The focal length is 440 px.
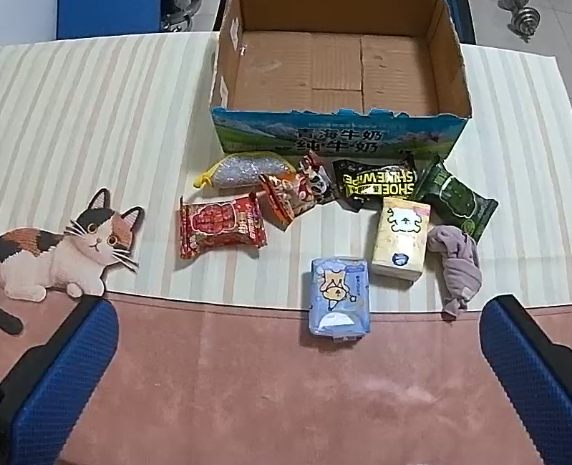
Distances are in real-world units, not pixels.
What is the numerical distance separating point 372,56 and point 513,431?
0.608 metres

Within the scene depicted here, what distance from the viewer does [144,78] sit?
2.230 ft

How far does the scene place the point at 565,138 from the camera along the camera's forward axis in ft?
2.055

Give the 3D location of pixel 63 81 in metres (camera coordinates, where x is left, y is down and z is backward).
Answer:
(0.403, -0.257, -0.685)

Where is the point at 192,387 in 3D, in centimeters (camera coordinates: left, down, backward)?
(11.3, 19.4, -51.3)

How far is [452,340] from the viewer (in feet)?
1.725

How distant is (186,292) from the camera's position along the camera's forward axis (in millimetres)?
556

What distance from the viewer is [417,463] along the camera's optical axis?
0.473m

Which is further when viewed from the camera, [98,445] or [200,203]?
[200,203]

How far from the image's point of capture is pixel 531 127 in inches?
24.97

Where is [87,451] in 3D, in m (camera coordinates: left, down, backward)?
(0.252, 0.290, -0.478)

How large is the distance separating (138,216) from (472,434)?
53.1cm

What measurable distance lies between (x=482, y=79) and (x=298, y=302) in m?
0.486

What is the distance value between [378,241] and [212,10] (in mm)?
945

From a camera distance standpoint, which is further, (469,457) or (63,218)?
(63,218)

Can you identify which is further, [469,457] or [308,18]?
[308,18]

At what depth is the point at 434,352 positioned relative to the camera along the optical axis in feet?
1.714

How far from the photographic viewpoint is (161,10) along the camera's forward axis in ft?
3.662

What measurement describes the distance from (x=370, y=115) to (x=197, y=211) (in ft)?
0.825

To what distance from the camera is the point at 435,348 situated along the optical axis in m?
0.524

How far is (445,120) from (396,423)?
38.0 centimetres
